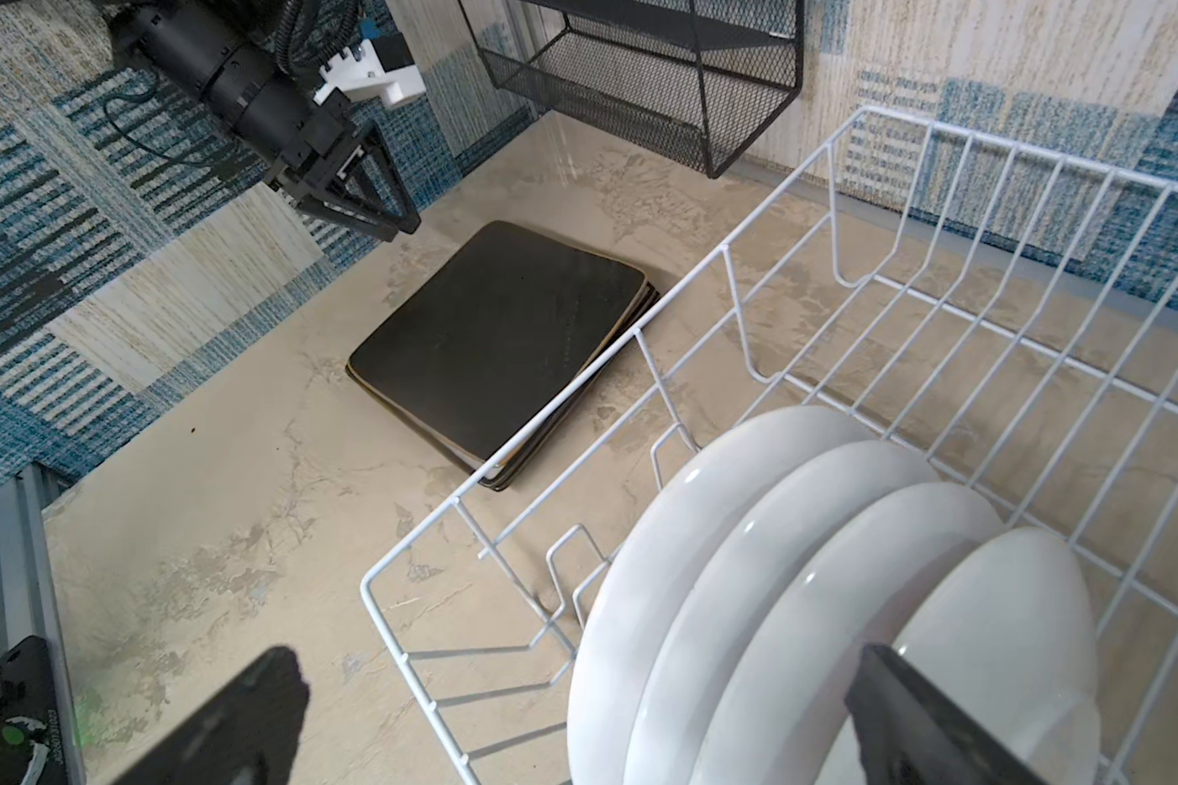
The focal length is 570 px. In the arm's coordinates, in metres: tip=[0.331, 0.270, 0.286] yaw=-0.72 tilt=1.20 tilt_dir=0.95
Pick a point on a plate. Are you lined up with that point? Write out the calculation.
Plate: pixel (674, 540)
Where the gripper would land if it went straight down: (658, 782)
Gap right in the picture ≈ 0.015 m
Gap up in the picture ≈ 0.061 m
Picture right, in the arm's axes = (cos(yaw), sin(yaw)) = (cos(-0.72), sin(-0.72)) = (0.752, -0.659)
Picture up, in the arm's axes = (-sin(yaw), cos(yaw)) = (0.659, 0.752)
Move = gap right * picture right + gap up * picture up = 0.015 * (0.752, -0.659) + 0.061 * (0.659, 0.752) = (0.051, 0.036) m
New position = tip + move = (0.331, 0.270) + (0.051, 0.036) = (0.382, 0.306) m
Length of the move = sqrt(0.051^2 + 0.036^2) = 0.062 m
Lined up (within 0.02 m)? 0.062 >= 0.02, so no
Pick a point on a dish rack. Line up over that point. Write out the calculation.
Dish rack: pixel (987, 343)
Where the gripper would land if it went straight down: (658, 782)
Gap right in the picture ≈ 0.245 m
Gap up in the picture ≈ 0.252 m
Picture right, in the arm's axes = (cos(yaw), sin(yaw)) = (cos(-0.72), sin(-0.72)) = (0.752, -0.659)
Picture up, in the arm's axes = (-sin(yaw), cos(yaw)) = (0.659, 0.752)
Move = gap right * picture right + gap up * picture up = 0.245 * (0.752, -0.659) + 0.252 * (0.659, 0.752) = (0.350, 0.028) m
New position = tip + move = (0.331, 0.270) + (0.350, 0.028) = (0.681, 0.298) m
Length of the move = sqrt(0.350^2 + 0.028^2) = 0.351 m
Lined up already (within 0.02 m)? 0.351 >= 0.02, so no
